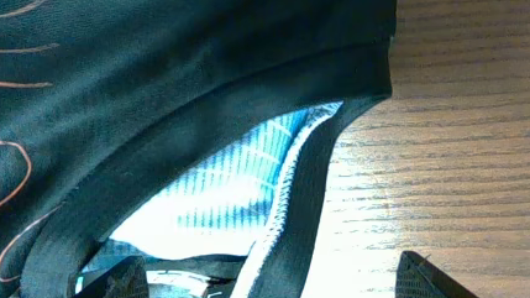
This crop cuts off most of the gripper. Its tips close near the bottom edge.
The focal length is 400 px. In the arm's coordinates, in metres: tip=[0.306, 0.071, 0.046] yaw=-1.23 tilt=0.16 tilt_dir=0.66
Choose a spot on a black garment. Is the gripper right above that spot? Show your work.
Black garment: pixel (95, 43)
Going straight down, the gripper lands at: (278, 189)
Offset right in the image ≈ -0.056 m
Offset up in the image ≈ 0.054 m
Image right, in the arm's axes = (cos(yaw), sin(yaw)) = (cos(-1.23), sin(-1.23)) = (0.334, -0.942)
Image up, in the arm's axes = (-sin(yaw), cos(yaw)) = (0.942, 0.334)
Move = offset right * image right + offset up * image up = -0.056 * (0.334, -0.942) + 0.054 * (0.942, 0.334) = (0.032, 0.071) m
Target = tip + move = (0.306, 0.071) + (0.032, 0.071) = (0.338, 0.142) m
Length of the move = sqrt(0.032^2 + 0.071^2) = 0.078 m
Lined up (within 0.02 m)? 0.078 >= 0.02, so no
